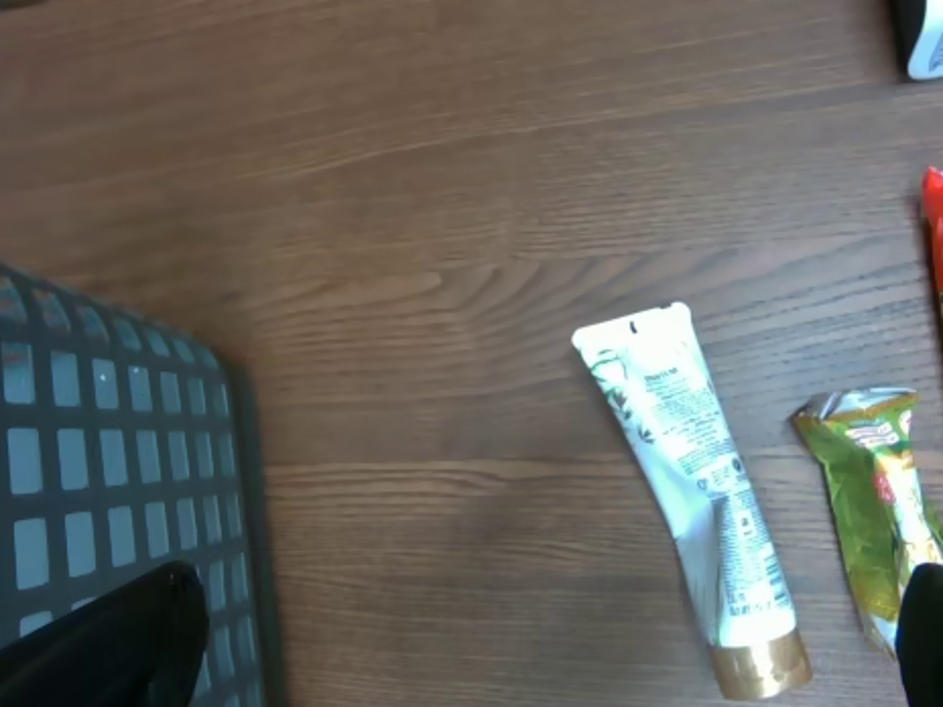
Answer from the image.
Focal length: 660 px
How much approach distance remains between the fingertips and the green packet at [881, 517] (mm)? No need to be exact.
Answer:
187
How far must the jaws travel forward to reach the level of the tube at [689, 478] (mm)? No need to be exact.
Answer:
214
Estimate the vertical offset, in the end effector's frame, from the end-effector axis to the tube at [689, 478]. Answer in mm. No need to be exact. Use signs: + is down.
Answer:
132
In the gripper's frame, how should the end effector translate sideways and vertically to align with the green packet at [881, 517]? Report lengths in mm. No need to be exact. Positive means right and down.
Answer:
(167, 135)
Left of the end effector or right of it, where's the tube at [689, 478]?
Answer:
right
